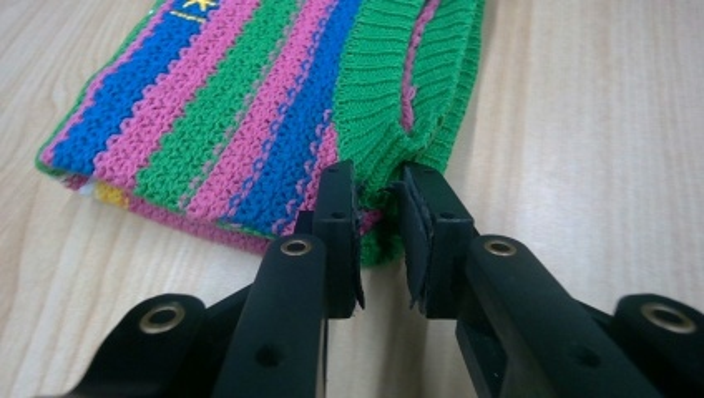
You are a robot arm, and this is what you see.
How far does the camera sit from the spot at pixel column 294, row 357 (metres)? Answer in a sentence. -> From the viewpoint of this photo, the spot at pixel column 294, row 357 is 0.051 metres away.
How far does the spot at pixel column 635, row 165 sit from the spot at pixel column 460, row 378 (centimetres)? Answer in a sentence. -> The spot at pixel column 635, row 165 lies at a distance from the spot at pixel column 460, row 378 of about 8.6 centimetres.
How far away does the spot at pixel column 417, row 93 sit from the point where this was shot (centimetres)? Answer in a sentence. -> The spot at pixel column 417, row 93 lies at roughly 11.6 centimetres from the camera.
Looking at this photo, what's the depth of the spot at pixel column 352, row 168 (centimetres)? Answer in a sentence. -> The distance from the camera to the spot at pixel column 352, row 168 is 10.0 centimetres.
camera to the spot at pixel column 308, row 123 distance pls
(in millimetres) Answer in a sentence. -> The z-distance from the camera to the spot at pixel column 308, row 123 is 113 millimetres.
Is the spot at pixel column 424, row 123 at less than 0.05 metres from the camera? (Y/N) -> N
